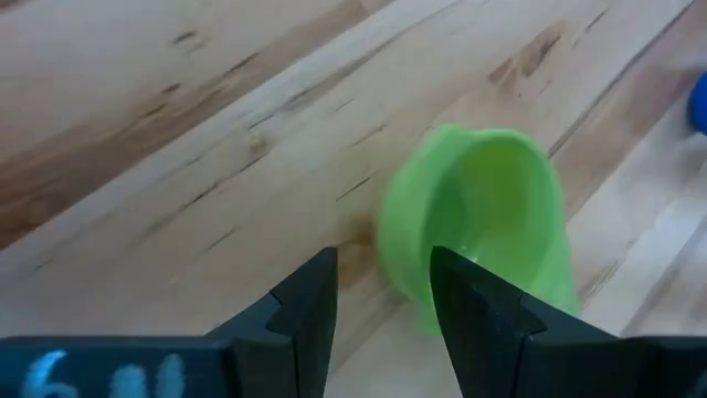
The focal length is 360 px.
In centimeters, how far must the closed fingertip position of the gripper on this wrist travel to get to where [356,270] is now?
2.5

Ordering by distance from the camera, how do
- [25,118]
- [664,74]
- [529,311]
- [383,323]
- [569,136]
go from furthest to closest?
[664,74]
[569,136]
[383,323]
[25,118]
[529,311]

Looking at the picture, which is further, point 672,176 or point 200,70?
point 672,176

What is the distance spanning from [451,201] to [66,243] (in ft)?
0.411

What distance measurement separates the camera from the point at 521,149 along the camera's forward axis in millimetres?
140

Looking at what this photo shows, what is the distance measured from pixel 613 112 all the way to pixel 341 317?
181 millimetres

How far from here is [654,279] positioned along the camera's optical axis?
0.225 metres

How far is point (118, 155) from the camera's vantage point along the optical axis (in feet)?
0.319

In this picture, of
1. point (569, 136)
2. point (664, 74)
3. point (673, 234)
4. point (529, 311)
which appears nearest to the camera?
point (529, 311)

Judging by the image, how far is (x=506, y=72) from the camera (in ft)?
0.509

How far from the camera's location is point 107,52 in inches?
3.71

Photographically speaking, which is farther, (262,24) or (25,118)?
(262,24)

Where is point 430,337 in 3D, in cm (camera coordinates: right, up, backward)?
(3.1, -5.7, -14.9)

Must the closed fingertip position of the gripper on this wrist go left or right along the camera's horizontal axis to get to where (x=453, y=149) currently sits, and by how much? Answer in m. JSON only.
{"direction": "right", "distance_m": 0.027}

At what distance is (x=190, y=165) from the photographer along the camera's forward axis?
0.345 feet

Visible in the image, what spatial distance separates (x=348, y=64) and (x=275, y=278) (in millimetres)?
77

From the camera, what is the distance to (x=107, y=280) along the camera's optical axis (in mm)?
99

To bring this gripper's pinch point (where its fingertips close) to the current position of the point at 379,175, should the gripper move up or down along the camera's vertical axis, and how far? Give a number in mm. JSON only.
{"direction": "up", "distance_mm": 29}

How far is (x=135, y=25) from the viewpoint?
0.096 m

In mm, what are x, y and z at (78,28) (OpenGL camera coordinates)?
(-71, 45, -91)

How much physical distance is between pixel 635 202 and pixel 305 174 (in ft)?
0.661

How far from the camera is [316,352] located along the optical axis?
7.4 cm

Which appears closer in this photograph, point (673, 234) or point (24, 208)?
point (24, 208)

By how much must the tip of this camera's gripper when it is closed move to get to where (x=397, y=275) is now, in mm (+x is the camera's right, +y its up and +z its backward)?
(6, -9, -27)

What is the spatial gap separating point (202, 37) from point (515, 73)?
5.02 inches

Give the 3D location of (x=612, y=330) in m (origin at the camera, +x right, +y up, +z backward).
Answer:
(0.151, -0.075, -0.209)

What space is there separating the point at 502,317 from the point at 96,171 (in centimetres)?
10.6
